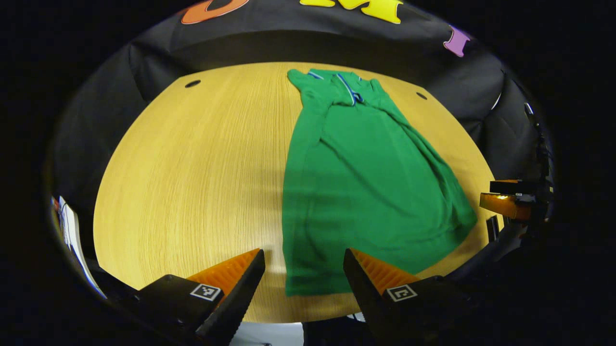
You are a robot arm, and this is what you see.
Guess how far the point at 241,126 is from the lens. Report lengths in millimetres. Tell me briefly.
The camera sees the point at 241,126 at a depth of 214 mm.
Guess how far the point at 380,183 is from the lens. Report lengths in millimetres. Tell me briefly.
The camera sees the point at 380,183 at a depth of 183 mm.
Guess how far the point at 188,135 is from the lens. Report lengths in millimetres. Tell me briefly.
The camera sees the point at 188,135 at a depth of 198 mm.
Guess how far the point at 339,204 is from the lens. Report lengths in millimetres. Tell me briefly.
The camera sees the point at 339,204 at a depth of 167 mm.
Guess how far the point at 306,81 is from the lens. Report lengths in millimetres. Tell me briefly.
The camera sees the point at 306,81 at a depth of 297 mm.
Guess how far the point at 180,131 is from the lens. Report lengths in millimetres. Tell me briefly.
The camera sees the point at 180,131 at a depth of 201 mm.
